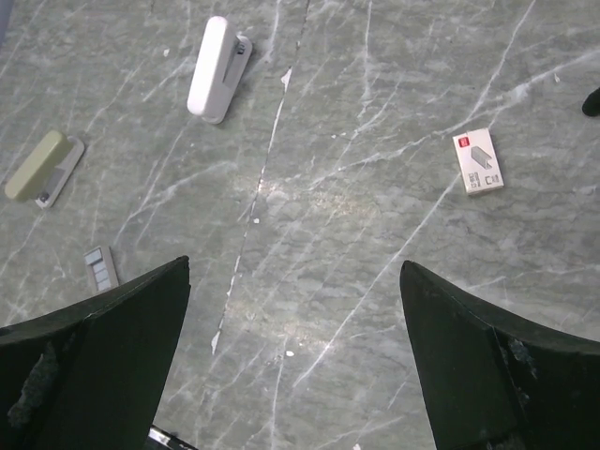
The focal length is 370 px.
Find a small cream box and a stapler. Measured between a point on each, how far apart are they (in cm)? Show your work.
Small cream box: pixel (482, 177), depth ≈ 32.1 cm
Stapler: pixel (226, 51), depth ≈ 38.7 cm
Offset across the image ≈ 27.7 cm
Depth offset = 38.7 - 32.1 = 6.6 cm
Distance = √(offset across the image² + depth offset²) = √(27.7² + 6.6²) = 28.5 cm
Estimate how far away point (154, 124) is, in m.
0.461
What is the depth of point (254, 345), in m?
0.387
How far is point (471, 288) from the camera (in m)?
0.328
